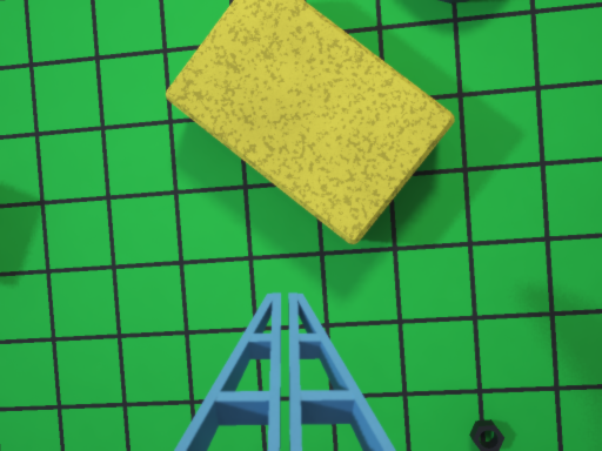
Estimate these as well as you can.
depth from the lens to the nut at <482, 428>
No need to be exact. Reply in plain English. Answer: From the lens, the nut at <482, 428> is about 9 in away.
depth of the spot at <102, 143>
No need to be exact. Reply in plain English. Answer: From the lens, the spot at <102, 143> is about 10 in away.
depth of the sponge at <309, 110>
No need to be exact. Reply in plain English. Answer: From the lens, the sponge at <309, 110> is about 8 in away.
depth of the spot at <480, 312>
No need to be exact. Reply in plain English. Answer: From the lens, the spot at <480, 312> is about 10 in away.
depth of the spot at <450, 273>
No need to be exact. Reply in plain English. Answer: From the lens, the spot at <450, 273> is about 10 in away.
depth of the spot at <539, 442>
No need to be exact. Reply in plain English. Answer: From the lens, the spot at <539, 442> is about 10 in away.
